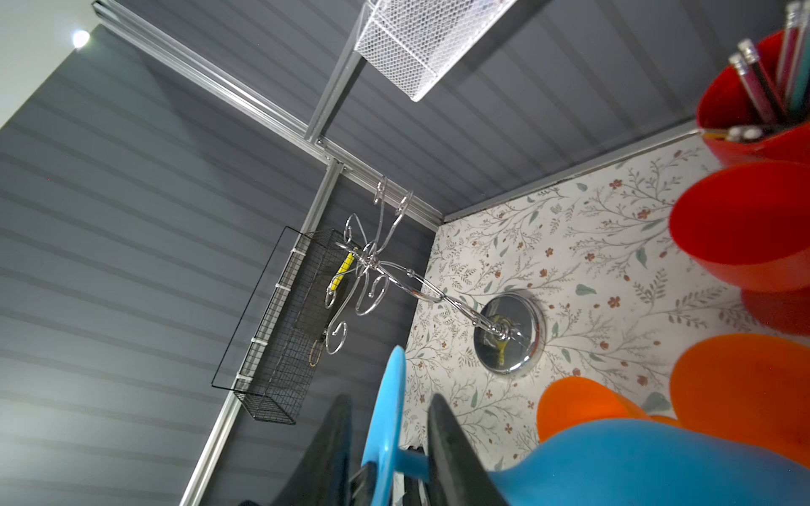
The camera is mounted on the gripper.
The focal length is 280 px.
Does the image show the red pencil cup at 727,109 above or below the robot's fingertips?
In the image, the red pencil cup at 727,109 is above the robot's fingertips.
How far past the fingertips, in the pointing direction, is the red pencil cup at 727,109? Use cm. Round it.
Depth-wise, along the approach, the red pencil cup at 727,109 lies in front of the fingers by 24 centimetres.
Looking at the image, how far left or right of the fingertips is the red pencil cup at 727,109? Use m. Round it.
The lateral shift required before the jaws line up with the red pencil cup at 727,109 is 0.34 metres right.
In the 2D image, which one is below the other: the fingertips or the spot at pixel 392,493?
The spot at pixel 392,493 appears below the fingertips in the 2D image.
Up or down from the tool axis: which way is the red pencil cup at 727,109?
In the gripper's own frame, pointing straight at the red pencil cup at 727,109 requires the gripper to move up.
